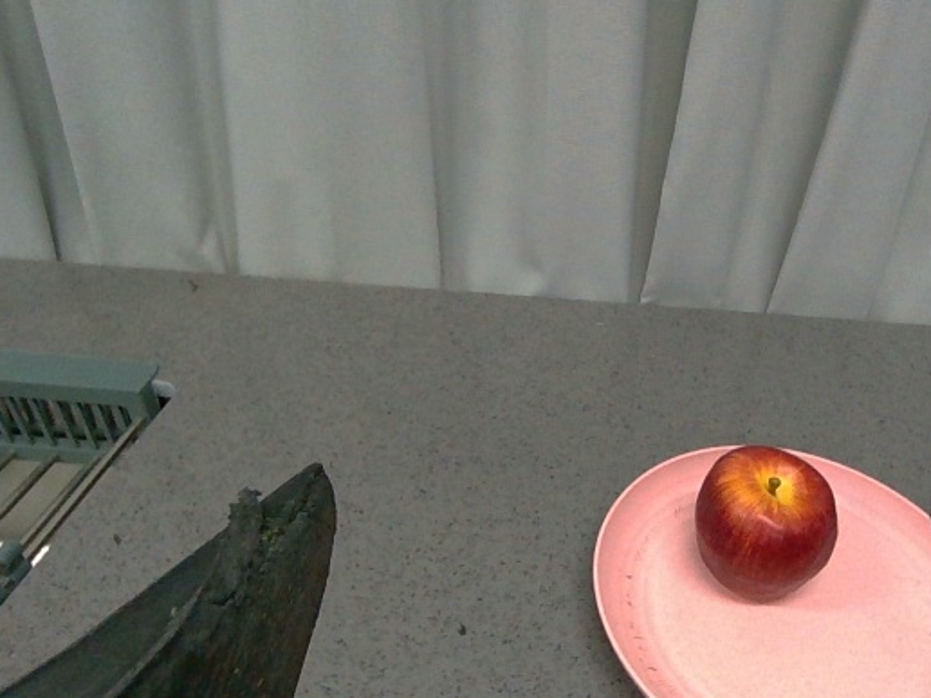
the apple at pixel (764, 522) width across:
7.7 cm
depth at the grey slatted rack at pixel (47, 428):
57.6 cm
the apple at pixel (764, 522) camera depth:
38.1 cm
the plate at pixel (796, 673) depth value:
37.8 cm
